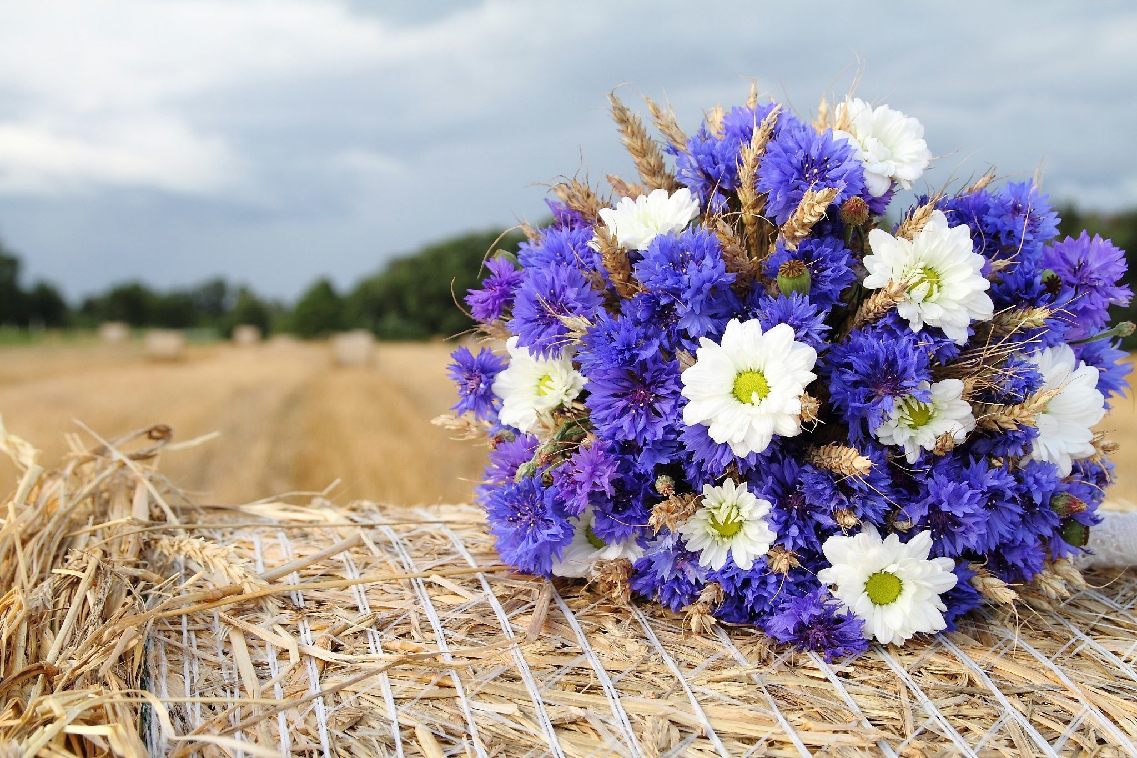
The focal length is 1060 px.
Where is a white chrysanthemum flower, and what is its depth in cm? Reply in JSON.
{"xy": [888, 582], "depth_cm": 46.9}
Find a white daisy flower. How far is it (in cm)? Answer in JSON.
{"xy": [748, 385], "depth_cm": 44.2}
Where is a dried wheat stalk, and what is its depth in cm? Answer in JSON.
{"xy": [750, 182], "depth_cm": 47.4}
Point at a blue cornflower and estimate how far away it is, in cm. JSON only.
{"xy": [684, 284], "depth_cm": 44.9}
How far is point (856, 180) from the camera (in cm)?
46.8
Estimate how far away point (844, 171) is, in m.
0.464
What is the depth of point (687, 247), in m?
0.455
